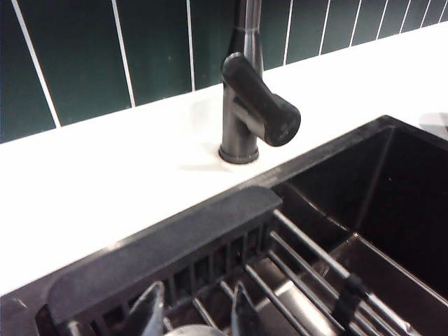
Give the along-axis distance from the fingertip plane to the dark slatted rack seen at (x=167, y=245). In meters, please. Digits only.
0.14

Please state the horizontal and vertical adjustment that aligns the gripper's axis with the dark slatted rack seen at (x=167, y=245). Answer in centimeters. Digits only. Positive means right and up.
-4, -11

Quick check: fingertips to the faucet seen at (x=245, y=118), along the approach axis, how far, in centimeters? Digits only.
23

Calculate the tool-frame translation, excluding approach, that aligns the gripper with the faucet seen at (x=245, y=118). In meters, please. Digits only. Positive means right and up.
0.02, -0.03

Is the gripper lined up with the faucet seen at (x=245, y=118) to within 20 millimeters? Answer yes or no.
No

